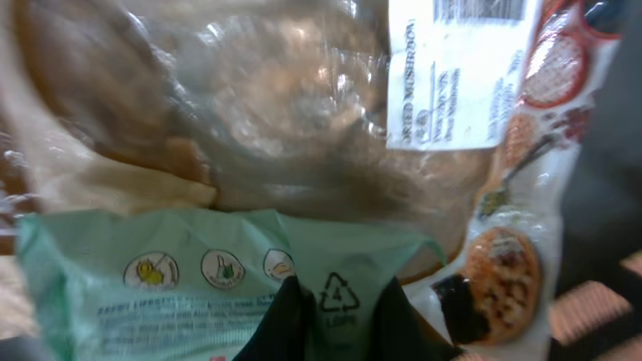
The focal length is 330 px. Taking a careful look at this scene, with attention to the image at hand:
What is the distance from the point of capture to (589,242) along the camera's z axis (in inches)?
4.91

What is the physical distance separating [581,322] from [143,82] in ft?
0.540

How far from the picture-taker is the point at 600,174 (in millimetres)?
123

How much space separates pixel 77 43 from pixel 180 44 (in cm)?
3.2

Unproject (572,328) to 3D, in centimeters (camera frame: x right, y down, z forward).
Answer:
(8.5, 5.0, 10.9)

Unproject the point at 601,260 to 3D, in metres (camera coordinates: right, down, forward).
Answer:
(0.105, 0.030, 0.121)

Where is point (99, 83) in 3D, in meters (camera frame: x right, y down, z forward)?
(-0.071, -0.031, 0.103)

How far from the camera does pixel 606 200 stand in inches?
4.87

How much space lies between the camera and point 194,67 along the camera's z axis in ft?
0.332

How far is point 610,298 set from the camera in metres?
0.110

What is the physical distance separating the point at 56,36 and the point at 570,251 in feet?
0.638

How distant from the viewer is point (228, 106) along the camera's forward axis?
10.2 cm

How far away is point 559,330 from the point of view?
0.364ft

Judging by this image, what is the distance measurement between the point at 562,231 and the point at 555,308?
2.9 cm

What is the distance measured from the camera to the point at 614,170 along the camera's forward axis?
12.2cm

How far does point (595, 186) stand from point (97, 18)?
0.184 metres

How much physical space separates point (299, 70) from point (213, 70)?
0.027 metres

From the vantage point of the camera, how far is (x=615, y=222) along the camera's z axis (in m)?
0.124
